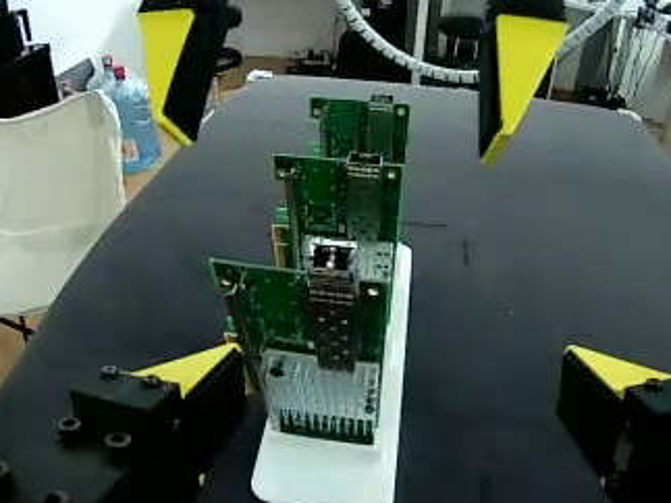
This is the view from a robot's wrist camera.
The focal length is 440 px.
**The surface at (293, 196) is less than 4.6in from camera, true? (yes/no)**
no

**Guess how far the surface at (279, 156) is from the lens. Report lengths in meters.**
0.212m

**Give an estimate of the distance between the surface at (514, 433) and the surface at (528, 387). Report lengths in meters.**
0.038m

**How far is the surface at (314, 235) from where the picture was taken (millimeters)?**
237mm

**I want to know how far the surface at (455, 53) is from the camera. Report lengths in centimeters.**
218.6cm

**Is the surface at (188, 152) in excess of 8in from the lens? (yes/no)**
yes

